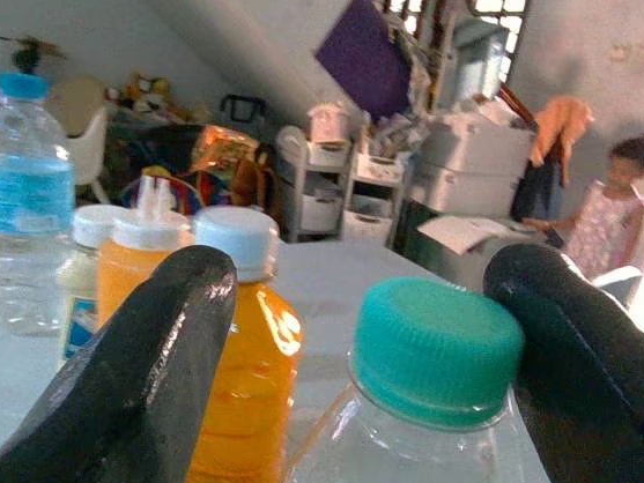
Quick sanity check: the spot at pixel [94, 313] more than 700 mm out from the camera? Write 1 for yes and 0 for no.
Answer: 0
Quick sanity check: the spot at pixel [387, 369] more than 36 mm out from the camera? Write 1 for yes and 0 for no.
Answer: 1
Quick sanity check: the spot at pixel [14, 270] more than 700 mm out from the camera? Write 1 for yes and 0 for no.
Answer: 0
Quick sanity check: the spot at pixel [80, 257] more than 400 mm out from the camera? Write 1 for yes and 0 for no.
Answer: 0
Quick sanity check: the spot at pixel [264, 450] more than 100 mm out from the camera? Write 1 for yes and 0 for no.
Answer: 1
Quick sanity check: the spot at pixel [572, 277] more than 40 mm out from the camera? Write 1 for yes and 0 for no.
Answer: 1
